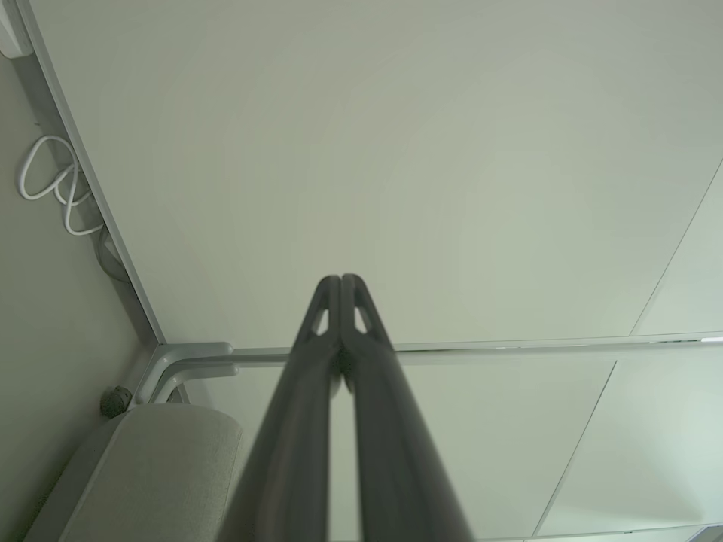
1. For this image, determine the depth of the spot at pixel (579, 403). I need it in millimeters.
about 1059mm
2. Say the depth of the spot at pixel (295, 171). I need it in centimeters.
about 67.7cm
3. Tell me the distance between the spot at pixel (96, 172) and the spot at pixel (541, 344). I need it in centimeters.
about 106.0cm
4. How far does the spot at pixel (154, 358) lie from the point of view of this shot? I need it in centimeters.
about 89.3cm
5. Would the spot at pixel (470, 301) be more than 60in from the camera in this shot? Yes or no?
no
